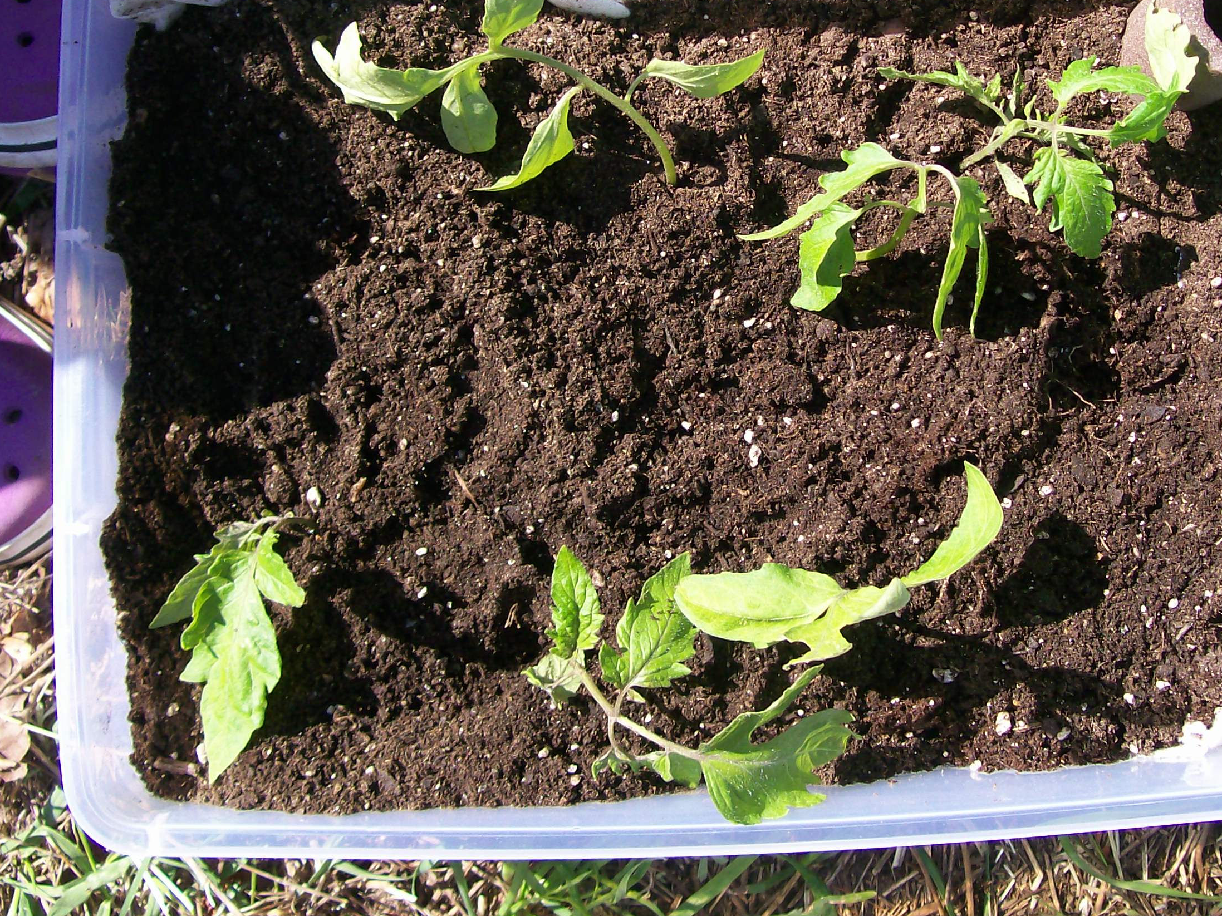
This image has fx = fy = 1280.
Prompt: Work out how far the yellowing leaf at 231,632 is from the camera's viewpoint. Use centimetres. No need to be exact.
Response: Approx. 40 cm.

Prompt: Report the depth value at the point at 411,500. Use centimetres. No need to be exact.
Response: Approx. 43 cm.

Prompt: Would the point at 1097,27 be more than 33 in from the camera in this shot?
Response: No.

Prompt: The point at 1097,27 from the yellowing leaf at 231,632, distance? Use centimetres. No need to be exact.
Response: Approx. 35 cm.

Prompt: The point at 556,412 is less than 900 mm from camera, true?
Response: Yes.

